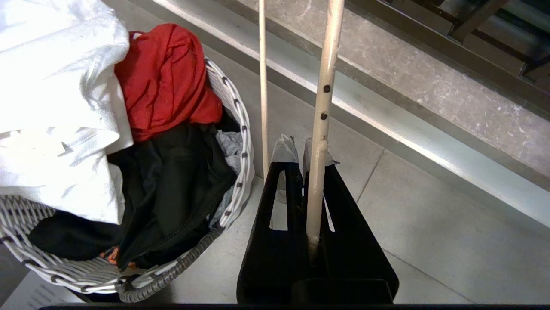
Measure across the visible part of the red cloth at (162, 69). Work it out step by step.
True size ≈ 12.0 cm
Edge pixels: (152, 30), (178, 123)
Size in pixels = √((178 - 152)² + (123 - 30)²) = 97 px
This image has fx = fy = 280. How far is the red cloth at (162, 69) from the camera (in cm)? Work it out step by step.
Distance from the camera = focal length × true size / size in pixels = 280 × 12.0 / 97 = 34.6 cm
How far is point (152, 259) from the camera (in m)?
0.36
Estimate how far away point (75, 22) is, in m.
0.30
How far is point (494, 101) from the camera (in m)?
0.46
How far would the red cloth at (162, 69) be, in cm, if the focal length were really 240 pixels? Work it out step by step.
Distance from the camera = focal length × true size / size in pixels = 240 × 12.0 / 97 = 29.7 cm
